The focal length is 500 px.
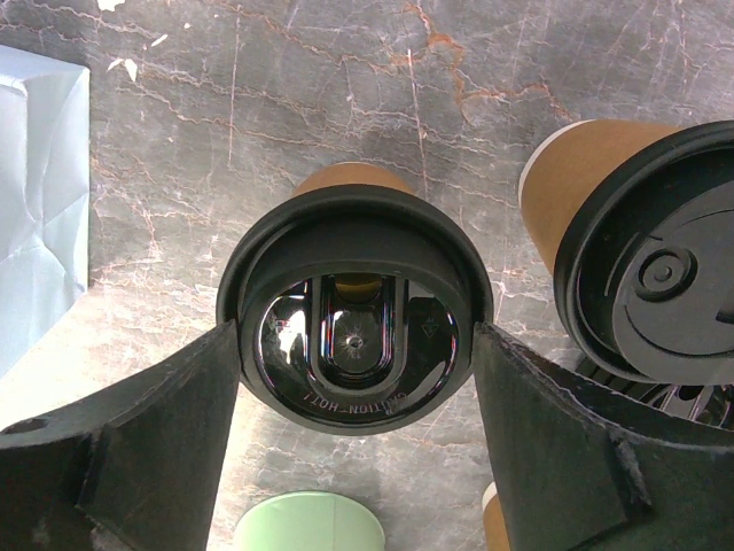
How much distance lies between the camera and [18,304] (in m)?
0.180

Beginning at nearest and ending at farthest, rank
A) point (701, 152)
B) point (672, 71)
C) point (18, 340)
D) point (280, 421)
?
point (701, 152) < point (18, 340) < point (672, 71) < point (280, 421)

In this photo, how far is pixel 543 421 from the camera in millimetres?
91

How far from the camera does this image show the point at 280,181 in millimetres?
230

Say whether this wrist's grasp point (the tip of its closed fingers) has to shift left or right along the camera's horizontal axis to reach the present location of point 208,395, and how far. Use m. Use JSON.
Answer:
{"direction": "left", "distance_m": 0.033}

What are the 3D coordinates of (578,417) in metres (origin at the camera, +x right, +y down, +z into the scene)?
(0.034, 0.022, 0.079)

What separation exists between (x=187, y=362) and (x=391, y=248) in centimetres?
6.1

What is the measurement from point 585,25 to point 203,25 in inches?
6.19

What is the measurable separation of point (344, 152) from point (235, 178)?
52 mm

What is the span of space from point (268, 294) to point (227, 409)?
0.032 m

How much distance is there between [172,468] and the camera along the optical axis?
0.094 m

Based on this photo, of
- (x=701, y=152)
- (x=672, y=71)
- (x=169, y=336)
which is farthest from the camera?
(x=169, y=336)

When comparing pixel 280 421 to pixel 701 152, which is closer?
pixel 701 152

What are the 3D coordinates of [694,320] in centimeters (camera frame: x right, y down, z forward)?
(10.0, 1.4, 15.1)

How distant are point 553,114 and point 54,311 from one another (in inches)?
9.41

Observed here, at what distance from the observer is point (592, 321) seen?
159 mm

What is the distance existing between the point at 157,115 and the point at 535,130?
0.168 m

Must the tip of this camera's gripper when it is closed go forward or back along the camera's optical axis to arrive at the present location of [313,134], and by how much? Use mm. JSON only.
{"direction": "forward", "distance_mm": 72}

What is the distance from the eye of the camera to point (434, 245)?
5.85 inches

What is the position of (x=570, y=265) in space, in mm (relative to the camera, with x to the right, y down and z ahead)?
(63, -3, 154)

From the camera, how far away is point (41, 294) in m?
0.198

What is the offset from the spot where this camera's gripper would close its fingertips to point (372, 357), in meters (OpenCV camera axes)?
(0.005, 0.008, 0.004)

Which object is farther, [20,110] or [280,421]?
[280,421]

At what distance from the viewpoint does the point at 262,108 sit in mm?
215

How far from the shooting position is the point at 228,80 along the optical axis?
20.9cm

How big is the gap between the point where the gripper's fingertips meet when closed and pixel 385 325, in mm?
9
